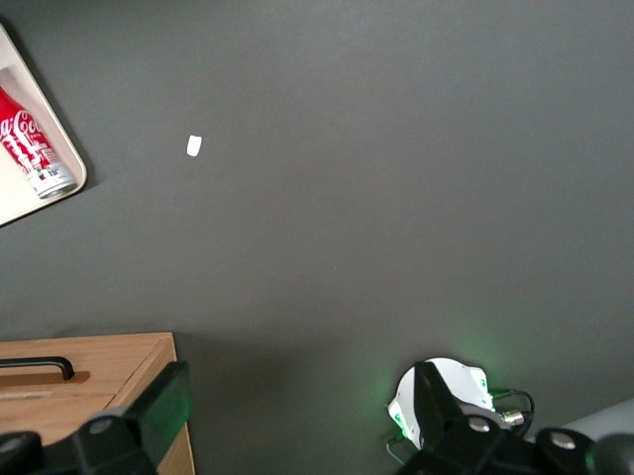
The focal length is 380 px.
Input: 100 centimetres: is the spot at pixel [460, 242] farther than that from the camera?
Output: No
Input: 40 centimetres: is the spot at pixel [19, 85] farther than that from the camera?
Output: Yes
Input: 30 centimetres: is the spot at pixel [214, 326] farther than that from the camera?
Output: Yes
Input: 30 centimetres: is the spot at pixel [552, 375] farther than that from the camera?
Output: Yes
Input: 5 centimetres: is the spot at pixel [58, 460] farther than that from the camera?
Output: Yes
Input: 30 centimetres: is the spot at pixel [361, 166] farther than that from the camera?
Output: Yes
